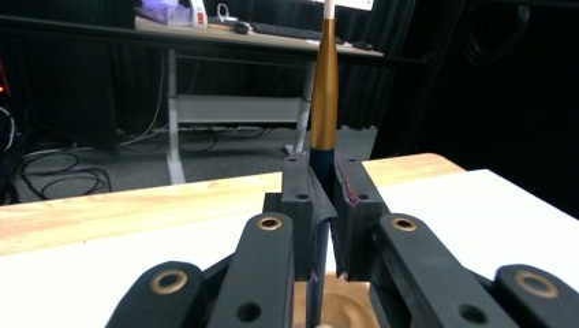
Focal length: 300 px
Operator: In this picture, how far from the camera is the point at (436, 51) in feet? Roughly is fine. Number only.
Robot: 4
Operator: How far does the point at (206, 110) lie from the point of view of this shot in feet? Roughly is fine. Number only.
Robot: 5
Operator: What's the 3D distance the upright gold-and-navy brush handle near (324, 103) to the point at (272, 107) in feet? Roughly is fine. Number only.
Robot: 6
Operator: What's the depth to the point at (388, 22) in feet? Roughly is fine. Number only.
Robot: 7
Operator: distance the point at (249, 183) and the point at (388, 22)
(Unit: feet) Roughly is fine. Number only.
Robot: 7
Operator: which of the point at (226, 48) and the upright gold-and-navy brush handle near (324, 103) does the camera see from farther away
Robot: point at (226, 48)
